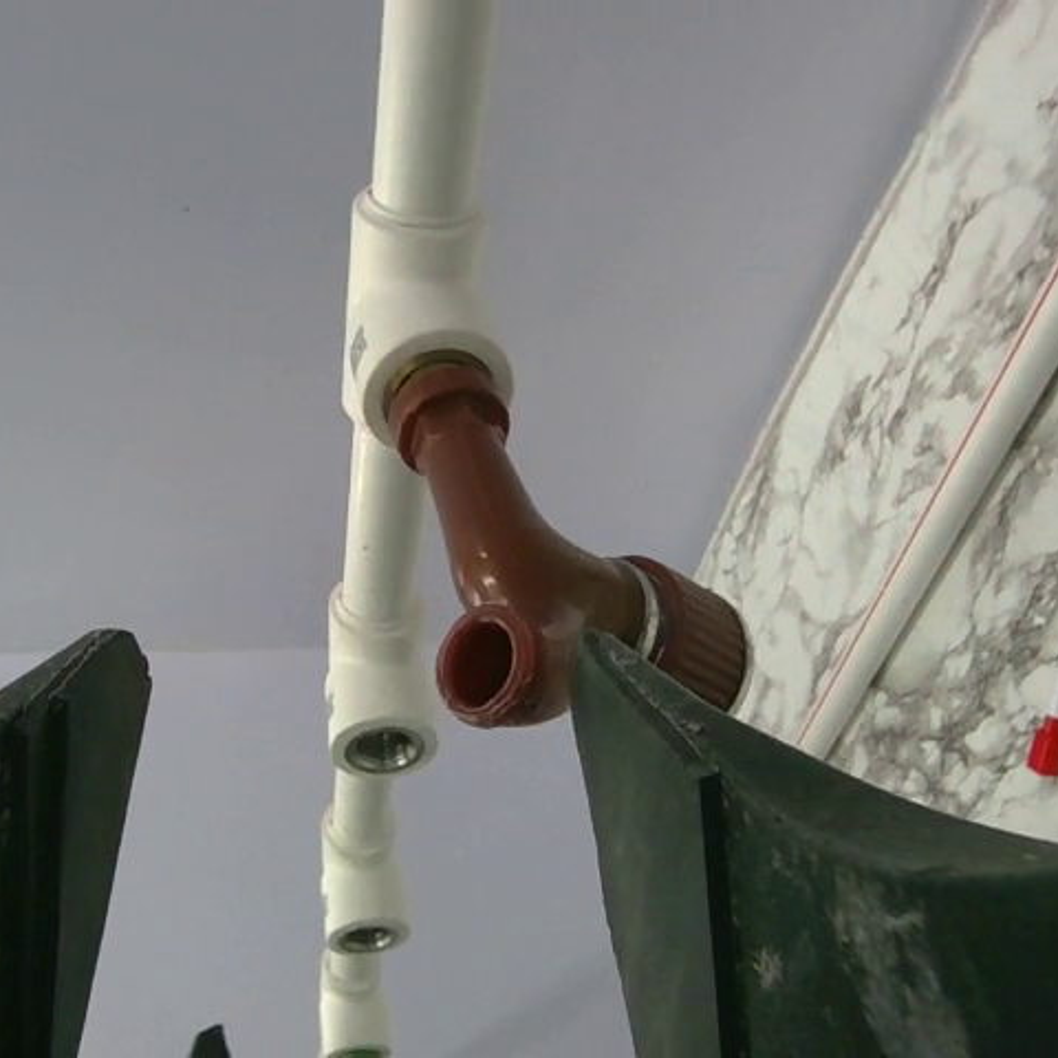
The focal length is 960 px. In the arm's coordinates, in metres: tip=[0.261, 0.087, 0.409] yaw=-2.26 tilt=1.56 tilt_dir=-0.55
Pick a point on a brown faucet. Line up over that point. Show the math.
Brown faucet: pixel (543, 594)
Going straight down, the gripper lands at: (517, 659)
Offset right in the image ≈ -0.005 m, ignoring height (the point only appears right of the landing spot because of the viewpoint)
Offset up in the image ≈ 0.015 m
Image right, in the arm's axes = (cos(yaw), sin(yaw)) = (cos(-2.26), sin(-2.26)) = (-0.636, -0.772)
Image up, in the arm's axes = (-sin(yaw), cos(yaw)) = (0.772, -0.636)
Move = offset right × image right + offset up × image up = -0.005 × (-0.636, -0.772) + 0.015 × (0.772, -0.636) = (0.015, -0.006) m
Goal = tip + move = (0.261, 0.087) + (0.015, -0.006) = (0.276, 0.081) m
Length of the move = √(0.015² + (-0.006)²) = 0.016 m
Lined up to begin with (within 0.02 m)? 0.016 < 0.02, so yes
